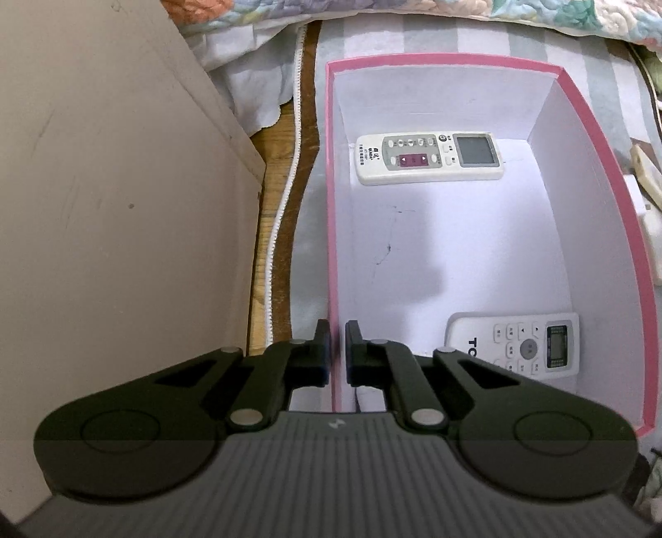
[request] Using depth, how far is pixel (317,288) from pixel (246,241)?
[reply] about 7.7 cm
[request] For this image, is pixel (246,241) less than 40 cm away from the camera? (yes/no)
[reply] yes
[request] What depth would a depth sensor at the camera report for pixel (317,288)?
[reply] about 26.5 cm
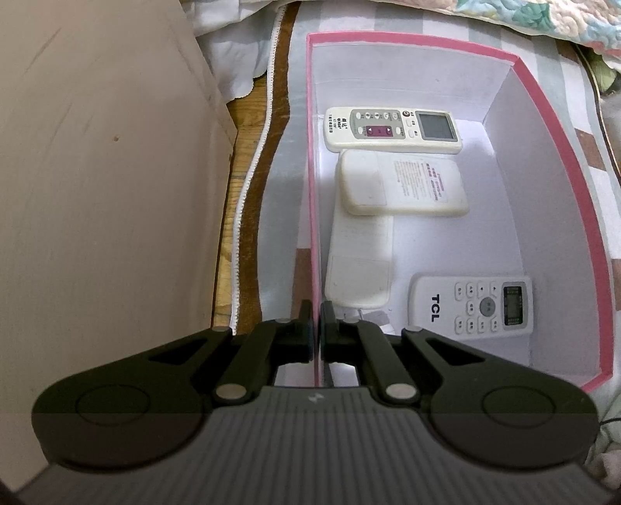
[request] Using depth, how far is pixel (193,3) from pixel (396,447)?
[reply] about 32.0 cm
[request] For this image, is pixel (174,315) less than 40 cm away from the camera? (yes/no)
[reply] yes
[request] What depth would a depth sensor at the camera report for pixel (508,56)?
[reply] about 18.5 cm
